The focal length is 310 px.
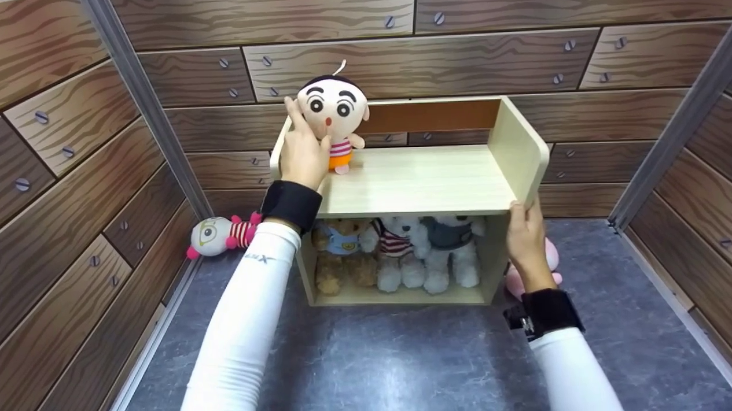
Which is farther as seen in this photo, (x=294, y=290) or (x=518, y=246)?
(x=294, y=290)

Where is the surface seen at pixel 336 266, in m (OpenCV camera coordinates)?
(-0.069, 0.143, 0.736)

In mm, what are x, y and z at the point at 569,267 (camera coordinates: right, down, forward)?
(491, 150, 783)

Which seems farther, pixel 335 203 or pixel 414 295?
pixel 414 295

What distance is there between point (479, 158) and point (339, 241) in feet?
1.14

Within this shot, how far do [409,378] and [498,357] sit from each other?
181 mm

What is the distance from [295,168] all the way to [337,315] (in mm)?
410

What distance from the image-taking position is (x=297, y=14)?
0.59 metres

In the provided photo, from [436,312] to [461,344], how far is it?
8.1 cm

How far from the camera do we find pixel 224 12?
1.926 ft

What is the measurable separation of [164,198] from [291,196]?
0.58m

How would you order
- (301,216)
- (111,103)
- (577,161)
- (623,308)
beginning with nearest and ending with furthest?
(301,216), (111,103), (623,308), (577,161)

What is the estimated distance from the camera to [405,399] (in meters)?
0.58

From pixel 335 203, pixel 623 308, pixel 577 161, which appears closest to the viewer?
pixel 335 203

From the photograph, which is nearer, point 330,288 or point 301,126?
point 301,126

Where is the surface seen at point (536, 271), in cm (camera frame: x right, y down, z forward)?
(24.9, 9.6, 47.3)

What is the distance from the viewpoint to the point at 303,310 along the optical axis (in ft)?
2.35

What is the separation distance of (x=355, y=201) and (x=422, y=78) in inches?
12.60

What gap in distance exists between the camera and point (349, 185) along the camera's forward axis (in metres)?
0.58

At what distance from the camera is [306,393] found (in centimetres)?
59.5

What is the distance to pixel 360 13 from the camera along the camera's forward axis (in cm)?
59.2

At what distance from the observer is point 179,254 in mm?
847

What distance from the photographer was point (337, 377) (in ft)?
2.01
